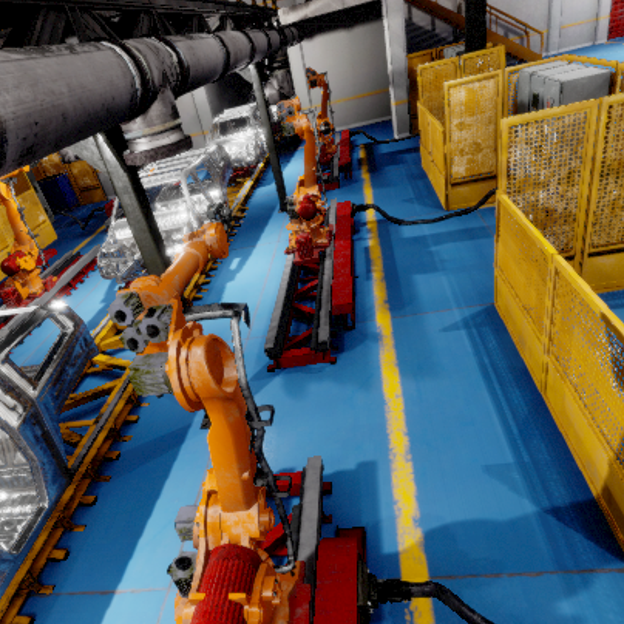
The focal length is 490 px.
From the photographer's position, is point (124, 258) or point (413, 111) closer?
point (124, 258)

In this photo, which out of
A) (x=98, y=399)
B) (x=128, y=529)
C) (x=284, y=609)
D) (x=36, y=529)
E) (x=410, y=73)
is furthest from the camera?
(x=410, y=73)

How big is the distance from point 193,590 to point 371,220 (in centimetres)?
917

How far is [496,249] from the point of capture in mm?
6417

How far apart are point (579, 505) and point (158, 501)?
149 inches

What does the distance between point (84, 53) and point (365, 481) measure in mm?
3819

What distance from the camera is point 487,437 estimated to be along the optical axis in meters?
4.65

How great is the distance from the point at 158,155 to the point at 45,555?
3.70 m

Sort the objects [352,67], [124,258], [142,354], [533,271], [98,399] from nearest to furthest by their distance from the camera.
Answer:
[142,354]
[533,271]
[98,399]
[124,258]
[352,67]

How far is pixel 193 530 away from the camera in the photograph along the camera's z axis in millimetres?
2812

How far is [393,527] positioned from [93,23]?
4.81 meters

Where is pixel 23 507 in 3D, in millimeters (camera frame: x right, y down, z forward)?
(-2732, 1860, 4368)

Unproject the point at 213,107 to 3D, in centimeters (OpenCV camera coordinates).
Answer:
(-412, -828, 2176)

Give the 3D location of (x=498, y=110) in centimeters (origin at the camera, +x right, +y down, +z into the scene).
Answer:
(328, -347, 949)

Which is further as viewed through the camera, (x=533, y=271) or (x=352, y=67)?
(x=352, y=67)

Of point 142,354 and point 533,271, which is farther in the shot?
point 533,271

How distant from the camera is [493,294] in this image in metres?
7.05

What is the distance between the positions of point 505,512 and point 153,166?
9.99 meters

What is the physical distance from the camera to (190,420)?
18.9 feet

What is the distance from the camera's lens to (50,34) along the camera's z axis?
12.0 ft

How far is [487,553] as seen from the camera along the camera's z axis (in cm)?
358

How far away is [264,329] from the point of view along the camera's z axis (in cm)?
745

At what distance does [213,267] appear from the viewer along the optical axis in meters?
10.1
